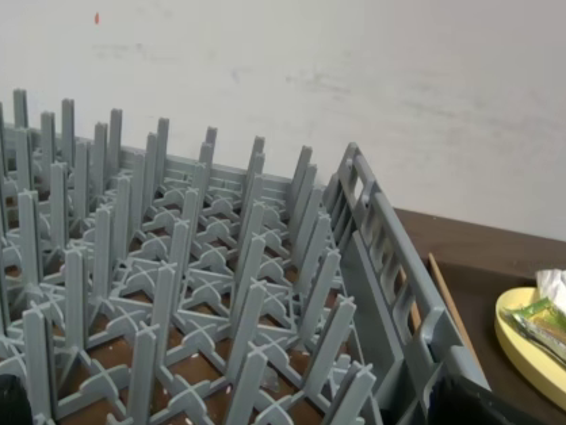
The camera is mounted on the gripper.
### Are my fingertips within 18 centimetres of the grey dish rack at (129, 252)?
No

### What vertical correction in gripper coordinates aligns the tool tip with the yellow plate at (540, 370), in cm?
17.2 centimetres down

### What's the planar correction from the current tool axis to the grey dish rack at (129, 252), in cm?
8.4 centimetres to the left / 10.6 centimetres down

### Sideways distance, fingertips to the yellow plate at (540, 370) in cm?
25.4 centimetres to the right

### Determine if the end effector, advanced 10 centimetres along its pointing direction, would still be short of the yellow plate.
Yes

